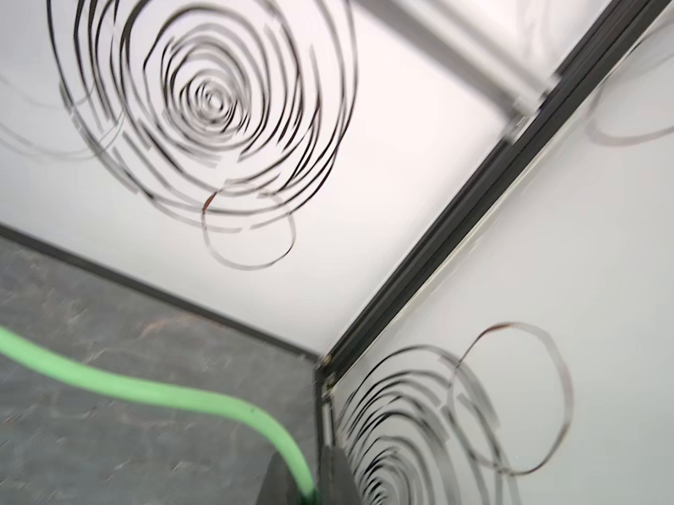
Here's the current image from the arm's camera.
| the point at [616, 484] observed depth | 9.3 in. |
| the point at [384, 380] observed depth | 18.8 in. |
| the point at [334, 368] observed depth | 22.0 in. |
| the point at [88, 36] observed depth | 13.5 in. |
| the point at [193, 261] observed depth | 18.5 in. |
